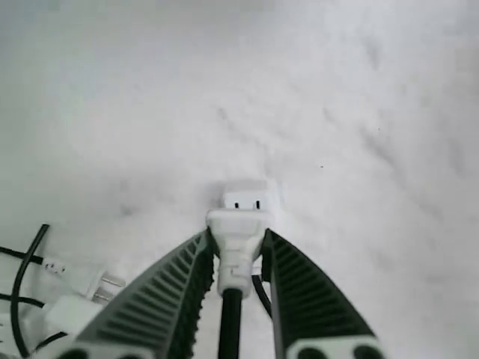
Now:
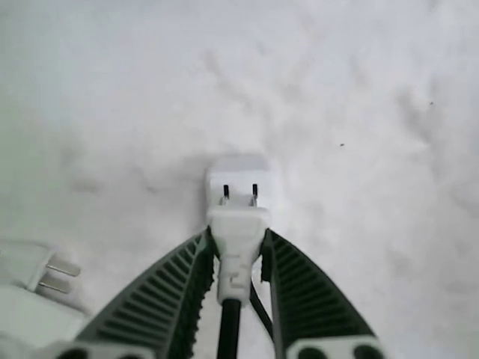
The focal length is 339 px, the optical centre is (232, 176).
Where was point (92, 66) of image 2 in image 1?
[136, 123]
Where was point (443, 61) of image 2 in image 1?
[384, 100]
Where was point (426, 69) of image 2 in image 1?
[374, 106]
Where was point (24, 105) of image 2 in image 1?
[87, 153]
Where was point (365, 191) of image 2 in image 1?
[344, 201]
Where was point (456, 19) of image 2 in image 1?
[388, 70]
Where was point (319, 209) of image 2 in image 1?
[310, 218]
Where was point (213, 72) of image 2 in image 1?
[221, 120]
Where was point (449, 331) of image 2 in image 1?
[441, 325]
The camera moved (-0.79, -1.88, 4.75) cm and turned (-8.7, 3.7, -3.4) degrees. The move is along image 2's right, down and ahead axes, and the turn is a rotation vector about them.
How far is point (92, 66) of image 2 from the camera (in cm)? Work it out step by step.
Match in image 1: (136, 123)
Lens distortion: small
Without the rotation = (136, 123) rotated by (8.7, -3.7, 3.4) degrees = (113, 60)
Shift in x = 113 - 92 = 21 px
Pixels from centre = 113 - 232 = -119 px
Depth = (focal length * move right - pixels from centre * move ahead) / shift = (339 * (-0.79) - (-119) * 4.75) / 21 = (-267.81 - (-565.25)) / 21 = 297.44 / 21 = 14.2 cm
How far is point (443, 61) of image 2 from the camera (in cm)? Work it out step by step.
Match in image 1: (384, 100)
Lens distortion: small
Without the rotation = (384, 100) rotated by (8.7, -3.7, 3.4) degrees = (370, 55)
Shift in x = 370 - 443 = -73 px
Pixels from centre = 370 - 232 = 138 px
Depth = (focal length * move right - pixels from centre * move ahead) / shift = (339 * (-0.79) - 138 * 4.75) / (-73) = (-267.81 - 655.5) / (-73) = -923.31 / (-73) = 12.6 cm
